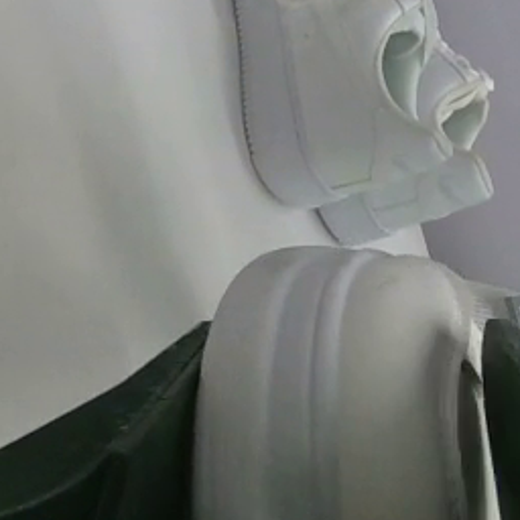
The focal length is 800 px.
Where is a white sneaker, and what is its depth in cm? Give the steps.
Position in the image: (336, 23)
Endpoints: (238, 25), (430, 5)
Apparent span = √((430 - 238)² + (25 - 5)²) = 193 px
Physical span ≈ 12.0 cm
Distance from the camera = focal length · physical span / apparent span = 800 · 12.0 / 193 = 49.7 cm
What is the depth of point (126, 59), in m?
0.391
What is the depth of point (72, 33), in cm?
35.9
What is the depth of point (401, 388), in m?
0.121
